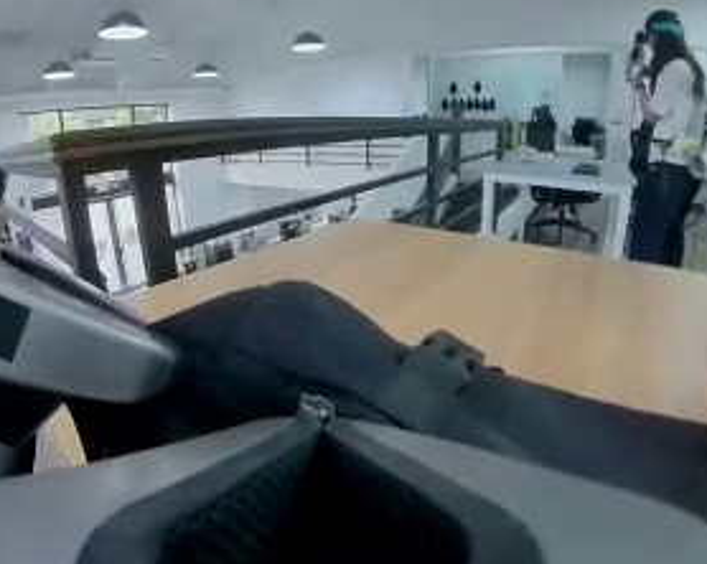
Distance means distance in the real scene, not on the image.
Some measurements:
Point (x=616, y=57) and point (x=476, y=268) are 574.2 cm apart.
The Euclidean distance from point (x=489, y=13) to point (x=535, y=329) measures 595.0 cm.
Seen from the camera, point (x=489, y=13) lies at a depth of 460.8 cm.
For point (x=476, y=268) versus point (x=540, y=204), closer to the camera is point (x=476, y=268).
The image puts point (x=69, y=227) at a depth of 56.0 cm.
